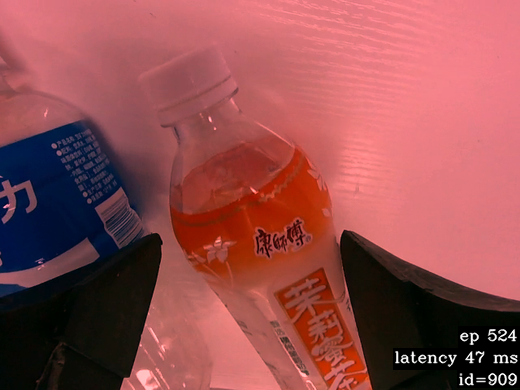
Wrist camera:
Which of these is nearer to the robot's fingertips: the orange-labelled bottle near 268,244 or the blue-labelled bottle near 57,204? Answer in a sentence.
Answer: Of the two candidates, the orange-labelled bottle near 268,244 and the blue-labelled bottle near 57,204, the one nearest the TCP is the orange-labelled bottle.
